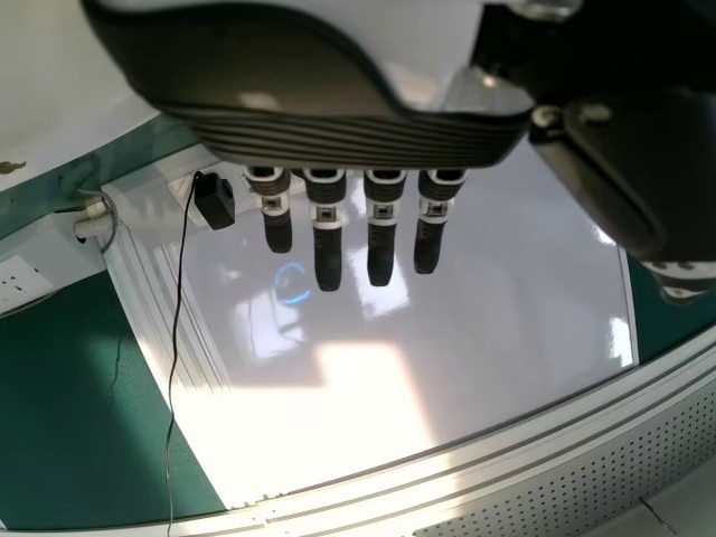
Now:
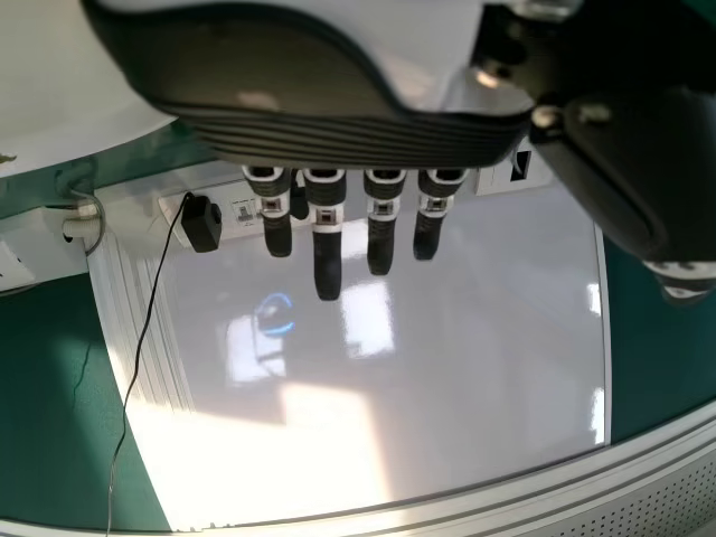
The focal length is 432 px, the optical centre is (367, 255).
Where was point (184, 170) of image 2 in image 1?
[189, 151]
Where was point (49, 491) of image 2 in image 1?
[102, 492]
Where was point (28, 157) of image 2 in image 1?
[34, 163]
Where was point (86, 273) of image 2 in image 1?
[104, 271]
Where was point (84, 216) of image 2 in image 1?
[93, 215]
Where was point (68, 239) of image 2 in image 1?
[82, 241]
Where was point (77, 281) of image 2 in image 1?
[96, 279]
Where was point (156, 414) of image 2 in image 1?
[195, 396]
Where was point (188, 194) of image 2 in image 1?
[197, 173]
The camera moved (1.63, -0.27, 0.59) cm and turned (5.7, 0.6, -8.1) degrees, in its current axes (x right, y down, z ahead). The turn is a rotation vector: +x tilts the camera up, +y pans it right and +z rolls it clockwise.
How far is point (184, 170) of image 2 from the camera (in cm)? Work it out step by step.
Match in image 1: (189, 151)
Lens distortion: too large to triangulate
Estimated depth ≈ 44.8 cm
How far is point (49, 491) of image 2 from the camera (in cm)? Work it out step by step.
Match in image 1: (102, 492)
Lens distortion: too large to triangulate
Estimated depth ≈ 56.5 cm
